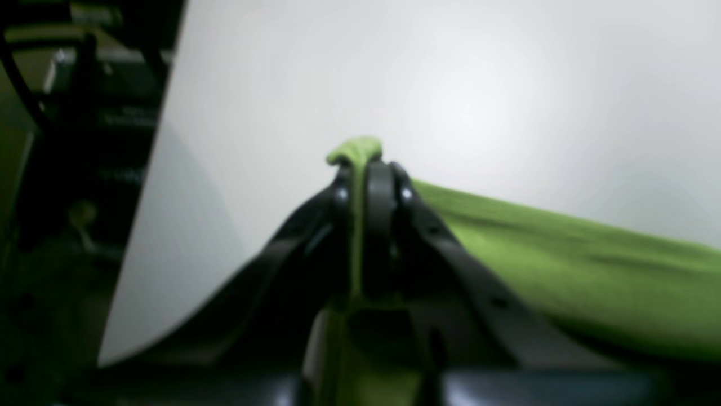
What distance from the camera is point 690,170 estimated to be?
0.536 feet

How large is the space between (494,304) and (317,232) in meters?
0.048

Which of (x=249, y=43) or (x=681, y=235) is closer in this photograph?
(x=681, y=235)

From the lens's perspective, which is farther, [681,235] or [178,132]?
[178,132]

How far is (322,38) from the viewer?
236 millimetres

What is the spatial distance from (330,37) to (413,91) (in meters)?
0.083

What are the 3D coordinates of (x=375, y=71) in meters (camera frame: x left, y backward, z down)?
(-0.007, -0.219, -0.096)

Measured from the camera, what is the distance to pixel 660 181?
0.165 meters

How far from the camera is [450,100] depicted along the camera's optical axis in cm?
20.1

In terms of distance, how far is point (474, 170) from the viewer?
18.8 centimetres

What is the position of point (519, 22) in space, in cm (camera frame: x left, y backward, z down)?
(-10.1, -20.1, -12.1)

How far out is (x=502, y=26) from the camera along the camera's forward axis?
203mm

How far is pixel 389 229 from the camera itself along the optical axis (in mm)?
99

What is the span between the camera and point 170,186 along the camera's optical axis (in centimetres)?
23.6

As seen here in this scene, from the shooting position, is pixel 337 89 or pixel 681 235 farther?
pixel 337 89

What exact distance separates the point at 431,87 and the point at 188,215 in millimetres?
197

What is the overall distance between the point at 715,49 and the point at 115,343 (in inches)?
16.92

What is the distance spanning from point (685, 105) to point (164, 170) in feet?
1.150

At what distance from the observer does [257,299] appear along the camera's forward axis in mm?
61

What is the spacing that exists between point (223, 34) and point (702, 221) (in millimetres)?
351

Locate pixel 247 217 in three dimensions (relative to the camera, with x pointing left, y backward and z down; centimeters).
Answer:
(8.4, -21.6, 0.8)
